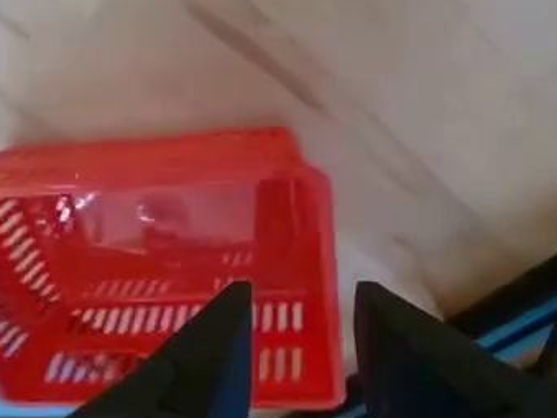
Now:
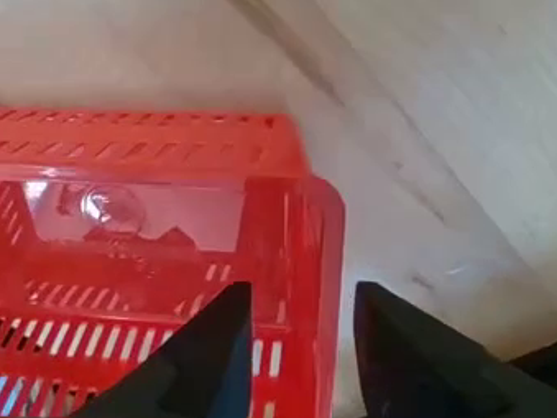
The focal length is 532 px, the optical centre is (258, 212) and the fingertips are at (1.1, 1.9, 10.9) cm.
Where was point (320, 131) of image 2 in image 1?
[313, 137]
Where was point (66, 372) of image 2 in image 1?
[130, 346]
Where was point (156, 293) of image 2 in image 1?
[196, 277]
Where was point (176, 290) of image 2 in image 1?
[211, 273]
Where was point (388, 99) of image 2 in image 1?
[362, 109]
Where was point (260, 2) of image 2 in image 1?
[258, 49]
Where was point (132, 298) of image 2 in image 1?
[177, 283]
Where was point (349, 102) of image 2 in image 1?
[333, 114]
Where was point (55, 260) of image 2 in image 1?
[114, 259]
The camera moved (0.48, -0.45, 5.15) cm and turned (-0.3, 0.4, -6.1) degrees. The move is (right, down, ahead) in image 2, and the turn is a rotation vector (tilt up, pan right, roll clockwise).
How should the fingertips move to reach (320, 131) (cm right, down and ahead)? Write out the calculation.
Match in image 1: (313, 137)
Lens distortion: small
With the camera's turn undone = (313, 137) rotated by (0.3, -0.4, 6.1) degrees = (317, 140)
Parallax in y = 140 - 131 = 9 px, too small to triangulate
Estimated depth ≈ 14.7 cm
Right of the camera = (x - centre x) · depth / focal length = (320 - 258) · 14.7 / 532 = 1.7 cm
Down from the camera = (y - centre y) · depth / focal length = (131 - 212) · 14.7 / 532 = -2.2 cm
From the fingertips = (right, down, depth) - fingertips = (1.7, -2.2, 14.7) - (1.1, 1.9, 10.9) = (0.6, -4.1, 3.8) cm
Between the fingers? no
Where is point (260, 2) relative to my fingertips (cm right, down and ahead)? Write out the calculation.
Match in image 1: (258, 49)
Lens distortion: small
With the camera's turn undone = (258, 49) rotated by (0.3, -0.4, 6.1) degrees = (272, 47)
Parallax in y = 47 - 2 = 45 px
Pixels from centre = 47 - 212 = -165 px
Depth = (focal length · move down - pixels from centre · move ahead) / parallax = (532 · (-0.45) - (-165) · 5.15) / 45 = (-239.4 - (-849.75)) / 45 = 610.35 / 45 = 13.6 cm
Right of the camera = (x - centre x) · depth / focal length = (260 - 258) · 13.6 / 532 = 0.1 cm
Down from the camera = (y - centre y) · depth / focal length = (2 - 212) · 13.6 / 532 = -5.4 cm
From the fingertips = (right, down, depth) - fingertips = (0.1, -5.4, 13.6) - (1.1, 1.9, 10.9) = (-1.0, -7.3, 2.7) cm
Between the fingers? no
